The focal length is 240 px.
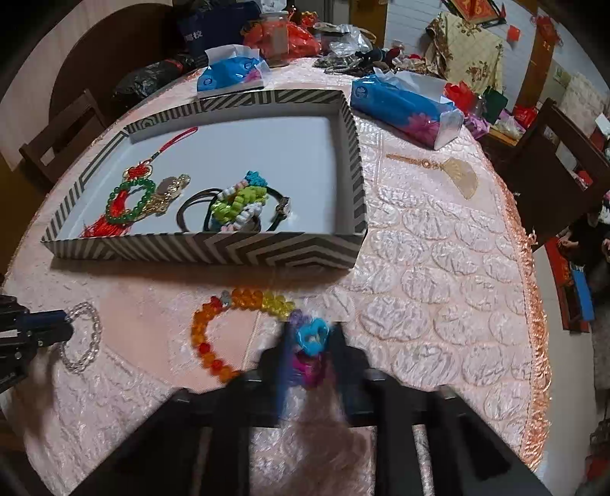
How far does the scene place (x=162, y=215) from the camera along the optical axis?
170 mm

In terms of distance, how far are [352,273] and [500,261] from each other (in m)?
0.13

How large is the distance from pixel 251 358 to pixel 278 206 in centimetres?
10.1

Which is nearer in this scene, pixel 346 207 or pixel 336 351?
pixel 336 351

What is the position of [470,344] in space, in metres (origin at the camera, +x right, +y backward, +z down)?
(0.103, -0.117, 0.047)

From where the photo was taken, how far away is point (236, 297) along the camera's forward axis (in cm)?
13.4

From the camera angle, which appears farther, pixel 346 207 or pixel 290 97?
pixel 290 97

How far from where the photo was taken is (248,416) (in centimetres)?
6.1

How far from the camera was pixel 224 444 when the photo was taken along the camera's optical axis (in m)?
0.05

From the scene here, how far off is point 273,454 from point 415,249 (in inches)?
6.08

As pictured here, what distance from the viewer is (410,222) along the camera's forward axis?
16.3 cm

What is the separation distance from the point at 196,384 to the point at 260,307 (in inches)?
2.34

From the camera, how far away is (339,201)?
0.550ft

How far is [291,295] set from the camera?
0.446 feet

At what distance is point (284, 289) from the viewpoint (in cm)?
13.8

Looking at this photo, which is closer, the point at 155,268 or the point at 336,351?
the point at 336,351

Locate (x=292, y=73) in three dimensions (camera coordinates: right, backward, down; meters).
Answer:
(-0.031, -0.380, -0.431)
